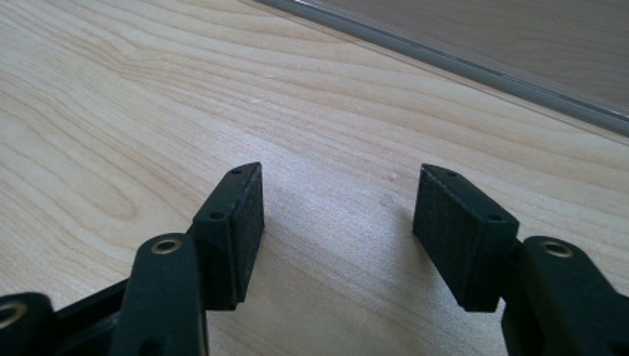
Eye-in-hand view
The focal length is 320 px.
(1) Report the depth value at the spot at (389, 60). Give it in meters. Use a full sentence.
Solution: The spot at (389, 60) appears at a camera distance of 0.146 meters.
(2) How far does the camera sit from the spot at (568, 223) in meters? Use a full sentence.
Solution: The range from the camera to the spot at (568, 223) is 0.107 meters.
(3) what is distance of the spot at (620, 223) to the camera
Give it in meters. Use a full sentence.
Solution: The camera is separated from the spot at (620, 223) by 0.107 meters.
(4) Which of the spot at (530, 89) and the spot at (604, 252) is at the front, depth-wise? Use a full sentence.
Solution: Between the spot at (604, 252) and the spot at (530, 89), the nearer to the camera turns out to be the spot at (604, 252).
